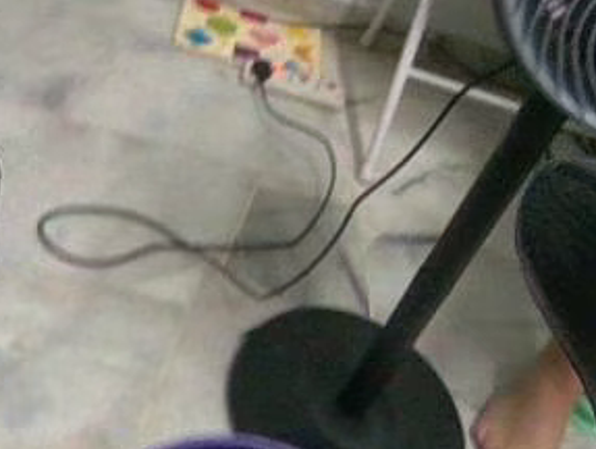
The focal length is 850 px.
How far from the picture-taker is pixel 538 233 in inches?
4.09

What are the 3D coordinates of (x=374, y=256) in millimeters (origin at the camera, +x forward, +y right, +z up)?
(1277, 108, -45)

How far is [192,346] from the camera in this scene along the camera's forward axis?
1.054 meters

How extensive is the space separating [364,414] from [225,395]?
0.548 ft

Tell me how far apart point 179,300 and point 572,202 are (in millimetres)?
1018

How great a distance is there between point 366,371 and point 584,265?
2.998 ft

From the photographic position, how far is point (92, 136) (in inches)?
48.40

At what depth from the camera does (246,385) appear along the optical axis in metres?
1.020

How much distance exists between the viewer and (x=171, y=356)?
40.72 inches

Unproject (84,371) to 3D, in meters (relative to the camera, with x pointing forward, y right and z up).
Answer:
(0.982, -0.251, -0.169)

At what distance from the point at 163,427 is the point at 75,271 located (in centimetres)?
23.4

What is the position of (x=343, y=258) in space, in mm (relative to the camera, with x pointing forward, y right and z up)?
(1246, 61, -47)

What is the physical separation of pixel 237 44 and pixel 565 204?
143.2 centimetres

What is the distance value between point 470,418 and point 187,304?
390 mm

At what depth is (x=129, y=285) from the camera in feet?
3.553

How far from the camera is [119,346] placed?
1.018 metres

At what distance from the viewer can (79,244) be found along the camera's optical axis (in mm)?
1097

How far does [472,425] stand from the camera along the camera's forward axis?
113.4cm
